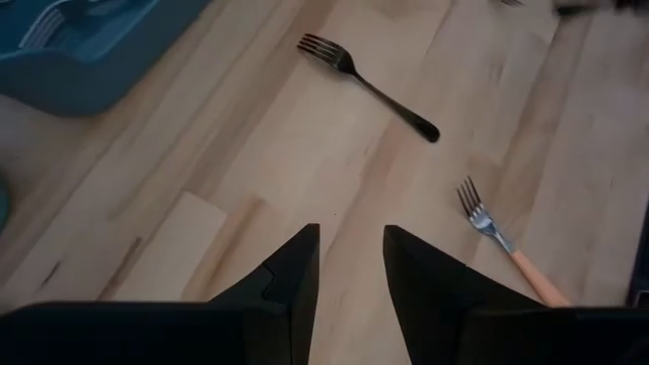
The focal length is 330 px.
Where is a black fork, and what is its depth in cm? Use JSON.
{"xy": [314, 45], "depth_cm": 32.8}
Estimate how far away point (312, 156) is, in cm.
31.0
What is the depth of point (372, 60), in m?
0.34
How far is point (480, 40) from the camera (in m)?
0.39
